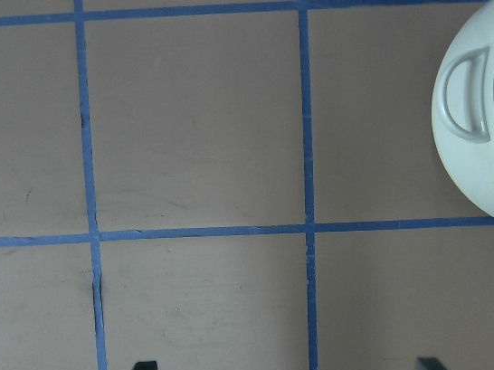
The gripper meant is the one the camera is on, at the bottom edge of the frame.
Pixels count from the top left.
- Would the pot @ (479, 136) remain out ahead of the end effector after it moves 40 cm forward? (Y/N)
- N
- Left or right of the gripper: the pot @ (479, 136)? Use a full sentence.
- With respect to the fingers, the pot @ (479, 136) is located on the right.
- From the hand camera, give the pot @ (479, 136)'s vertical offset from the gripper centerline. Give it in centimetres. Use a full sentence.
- Seen from the wrist camera, the pot @ (479, 136) sits off the gripper axis vertically, at 10 cm up.
